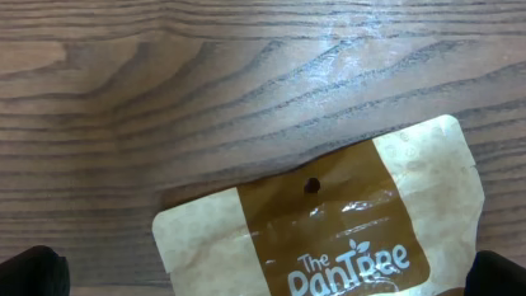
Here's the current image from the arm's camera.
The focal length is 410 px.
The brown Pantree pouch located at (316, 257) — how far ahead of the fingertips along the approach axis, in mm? ~68 mm.
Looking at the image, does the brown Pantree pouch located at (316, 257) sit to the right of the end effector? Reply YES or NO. YES.
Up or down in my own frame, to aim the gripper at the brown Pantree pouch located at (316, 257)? Down.
